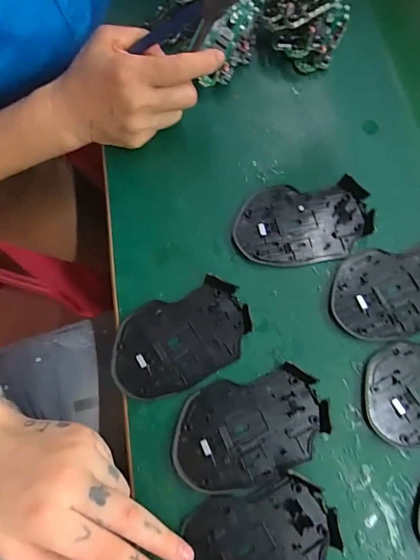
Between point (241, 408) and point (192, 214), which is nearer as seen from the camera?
point (241, 408)

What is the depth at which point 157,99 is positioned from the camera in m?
0.312

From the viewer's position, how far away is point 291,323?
0.304 metres

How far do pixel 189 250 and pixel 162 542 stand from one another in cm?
21.2

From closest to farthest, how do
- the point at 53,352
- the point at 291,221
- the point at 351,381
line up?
the point at 351,381
the point at 291,221
the point at 53,352

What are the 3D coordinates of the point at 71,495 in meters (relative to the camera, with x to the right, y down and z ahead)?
(-0.084, 0.131, 0.226)

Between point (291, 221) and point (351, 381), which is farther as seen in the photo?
point (291, 221)

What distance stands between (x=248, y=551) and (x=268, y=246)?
0.741 ft

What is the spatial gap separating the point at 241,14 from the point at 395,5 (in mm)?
277

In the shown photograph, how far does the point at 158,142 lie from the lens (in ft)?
1.153

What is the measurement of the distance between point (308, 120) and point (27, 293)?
996 mm

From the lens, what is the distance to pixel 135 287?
31.6 cm

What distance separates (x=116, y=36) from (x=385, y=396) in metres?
0.358

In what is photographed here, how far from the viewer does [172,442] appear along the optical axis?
11.06 inches

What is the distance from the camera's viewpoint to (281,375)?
0.947ft

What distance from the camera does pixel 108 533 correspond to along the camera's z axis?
222 millimetres

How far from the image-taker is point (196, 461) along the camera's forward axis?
27.1 centimetres

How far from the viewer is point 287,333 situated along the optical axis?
301mm

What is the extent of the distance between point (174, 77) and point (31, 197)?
0.361 m

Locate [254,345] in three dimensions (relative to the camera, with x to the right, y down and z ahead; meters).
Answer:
(0.036, 0.053, 0.298)

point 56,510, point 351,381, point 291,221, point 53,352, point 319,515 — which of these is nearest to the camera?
point 56,510

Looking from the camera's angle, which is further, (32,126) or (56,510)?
(32,126)

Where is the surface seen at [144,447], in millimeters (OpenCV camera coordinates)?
(-50, 126, 280)
